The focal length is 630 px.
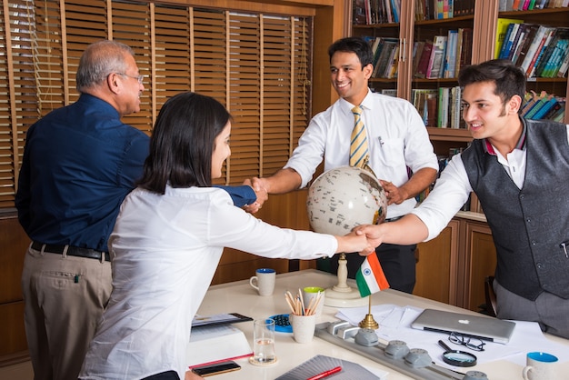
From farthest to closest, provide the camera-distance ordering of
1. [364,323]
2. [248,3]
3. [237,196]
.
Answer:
[248,3], [237,196], [364,323]

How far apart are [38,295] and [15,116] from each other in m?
1.52

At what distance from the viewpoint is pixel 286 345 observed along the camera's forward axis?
207 cm

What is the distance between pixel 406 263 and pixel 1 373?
8.04 feet

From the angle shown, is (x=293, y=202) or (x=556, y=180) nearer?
(x=556, y=180)

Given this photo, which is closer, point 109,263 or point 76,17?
point 109,263

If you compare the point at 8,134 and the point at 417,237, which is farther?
the point at 8,134

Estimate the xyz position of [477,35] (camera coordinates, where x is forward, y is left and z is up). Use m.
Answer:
(4.06, -1.24, 0.99)

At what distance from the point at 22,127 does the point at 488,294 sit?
2.72m

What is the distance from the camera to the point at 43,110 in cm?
375

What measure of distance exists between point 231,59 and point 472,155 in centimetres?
242

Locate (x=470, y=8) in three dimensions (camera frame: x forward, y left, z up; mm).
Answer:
(4117, -1210, 1180)

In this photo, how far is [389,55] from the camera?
4676 millimetres

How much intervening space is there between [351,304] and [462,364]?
668mm

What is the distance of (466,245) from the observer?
13.5 ft

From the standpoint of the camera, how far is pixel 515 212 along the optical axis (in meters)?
2.39

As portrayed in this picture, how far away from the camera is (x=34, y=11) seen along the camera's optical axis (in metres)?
3.68

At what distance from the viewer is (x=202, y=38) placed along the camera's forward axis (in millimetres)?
4402

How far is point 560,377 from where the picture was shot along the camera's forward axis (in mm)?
1790

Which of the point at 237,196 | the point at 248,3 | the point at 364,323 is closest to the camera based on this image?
the point at 364,323

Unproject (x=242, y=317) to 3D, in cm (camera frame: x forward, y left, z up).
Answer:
(225, 15, -45)

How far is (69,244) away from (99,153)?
0.38 m

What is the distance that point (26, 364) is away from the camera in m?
3.77
